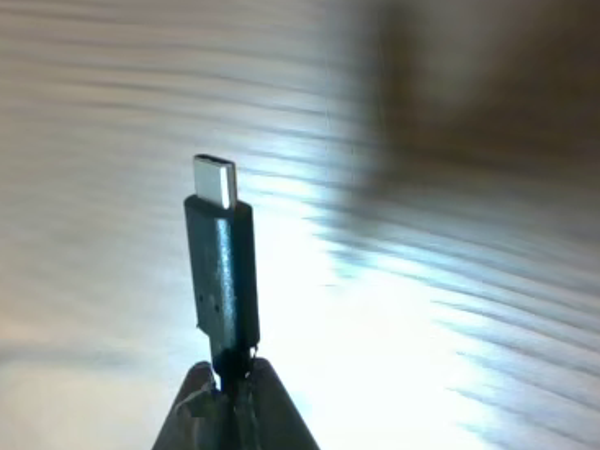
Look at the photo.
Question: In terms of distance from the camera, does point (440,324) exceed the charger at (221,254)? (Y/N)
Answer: Y

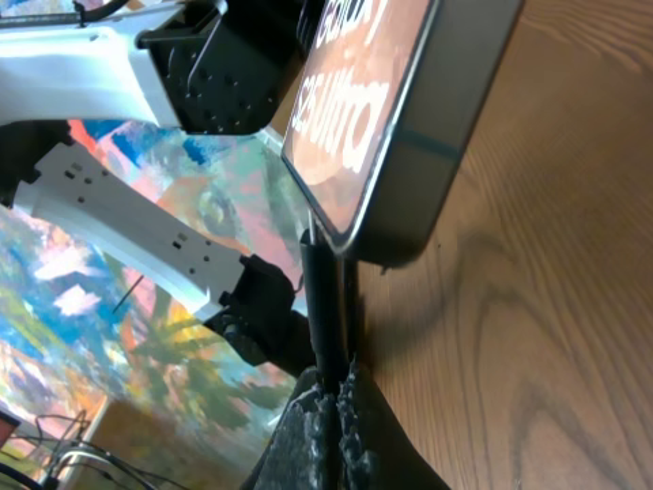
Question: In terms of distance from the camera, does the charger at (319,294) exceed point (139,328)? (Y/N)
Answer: N

